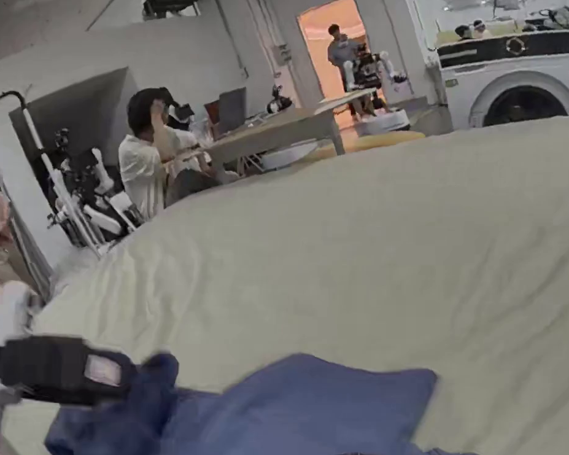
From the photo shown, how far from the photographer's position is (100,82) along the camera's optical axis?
4.638m

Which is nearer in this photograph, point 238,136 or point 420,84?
point 238,136

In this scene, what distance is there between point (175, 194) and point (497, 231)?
6.156 ft

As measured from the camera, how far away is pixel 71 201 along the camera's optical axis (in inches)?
117.85

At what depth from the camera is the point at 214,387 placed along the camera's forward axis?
12.69 inches

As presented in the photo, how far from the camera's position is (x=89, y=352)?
254mm

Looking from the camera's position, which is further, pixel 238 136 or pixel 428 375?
pixel 238 136

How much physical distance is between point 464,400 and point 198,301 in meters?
0.413

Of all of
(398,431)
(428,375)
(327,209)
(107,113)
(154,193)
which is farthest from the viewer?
(107,113)

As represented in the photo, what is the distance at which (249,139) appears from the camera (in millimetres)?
1434

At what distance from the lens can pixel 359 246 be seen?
47.4cm

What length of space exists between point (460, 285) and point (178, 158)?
1666mm

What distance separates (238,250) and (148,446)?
0.434 meters

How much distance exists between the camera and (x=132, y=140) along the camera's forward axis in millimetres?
1932

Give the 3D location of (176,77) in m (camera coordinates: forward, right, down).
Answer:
(5.293, -1.787, -2.447)

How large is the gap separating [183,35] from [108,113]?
5.688 ft

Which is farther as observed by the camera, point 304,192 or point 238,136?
point 238,136

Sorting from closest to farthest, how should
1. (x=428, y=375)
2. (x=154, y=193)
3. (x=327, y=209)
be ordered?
(x=428, y=375) < (x=327, y=209) < (x=154, y=193)

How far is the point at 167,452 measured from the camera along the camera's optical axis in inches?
9.39

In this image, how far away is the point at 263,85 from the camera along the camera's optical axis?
6100 millimetres

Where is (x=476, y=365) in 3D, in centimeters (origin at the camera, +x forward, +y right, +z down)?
(21.7, 14.2, 9.9)

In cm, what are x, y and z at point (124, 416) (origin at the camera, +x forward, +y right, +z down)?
(25.0, -14.3, 14.8)

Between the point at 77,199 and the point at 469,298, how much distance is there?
3.547m
